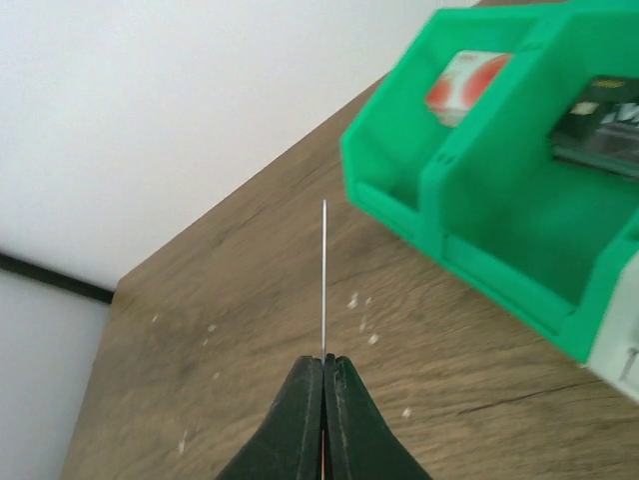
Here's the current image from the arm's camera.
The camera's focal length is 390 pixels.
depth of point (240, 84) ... 49.1 cm
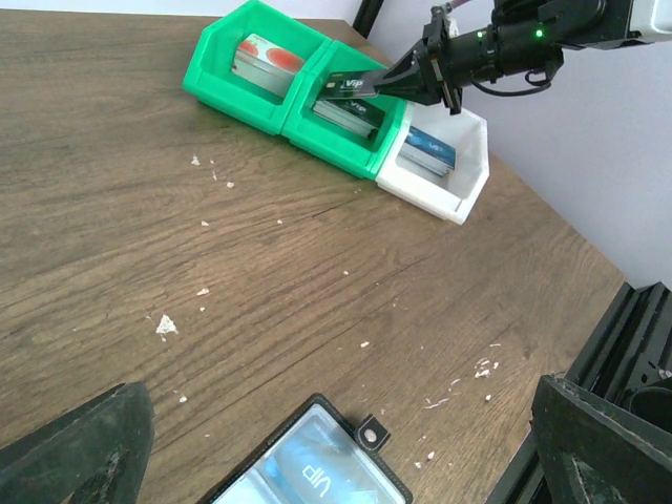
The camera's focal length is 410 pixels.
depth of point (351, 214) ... 47.2 cm
